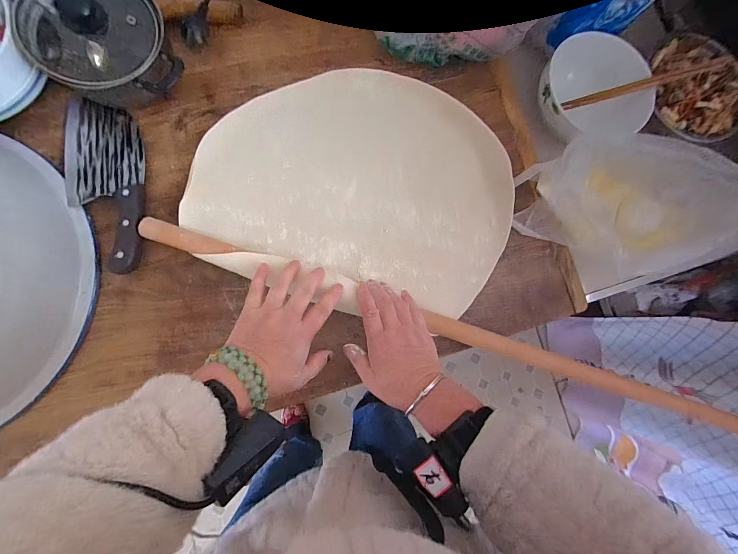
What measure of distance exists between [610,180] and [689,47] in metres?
0.259

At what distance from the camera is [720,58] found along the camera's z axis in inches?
18.51

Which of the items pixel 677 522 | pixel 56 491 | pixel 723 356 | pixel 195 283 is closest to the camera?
pixel 56 491

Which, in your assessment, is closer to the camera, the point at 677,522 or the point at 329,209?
the point at 677,522

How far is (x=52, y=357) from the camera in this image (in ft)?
1.245

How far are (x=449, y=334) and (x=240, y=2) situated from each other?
0.559 m

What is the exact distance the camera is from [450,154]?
1.515ft

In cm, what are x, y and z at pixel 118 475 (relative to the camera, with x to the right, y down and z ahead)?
(-16.2, 12.8, 21.0)

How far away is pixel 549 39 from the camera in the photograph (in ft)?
1.594

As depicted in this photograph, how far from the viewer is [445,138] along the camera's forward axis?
0.460m

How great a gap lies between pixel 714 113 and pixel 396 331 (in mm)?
602

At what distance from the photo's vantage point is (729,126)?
50.7cm

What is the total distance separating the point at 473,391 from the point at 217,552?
111.0 cm

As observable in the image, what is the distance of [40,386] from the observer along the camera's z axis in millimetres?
381

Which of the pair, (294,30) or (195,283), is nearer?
(195,283)

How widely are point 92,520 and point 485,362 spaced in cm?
122.5

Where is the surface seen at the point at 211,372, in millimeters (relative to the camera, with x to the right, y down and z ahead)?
(-147, 89, 304)

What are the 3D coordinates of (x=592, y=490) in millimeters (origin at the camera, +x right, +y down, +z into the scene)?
(166, 159, 243)

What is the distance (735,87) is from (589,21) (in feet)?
0.823

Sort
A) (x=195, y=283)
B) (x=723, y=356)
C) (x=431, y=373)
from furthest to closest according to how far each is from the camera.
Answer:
(x=723, y=356) > (x=195, y=283) > (x=431, y=373)

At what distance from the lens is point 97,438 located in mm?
222

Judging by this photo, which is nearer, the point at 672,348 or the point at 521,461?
the point at 521,461

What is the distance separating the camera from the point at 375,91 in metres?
0.451
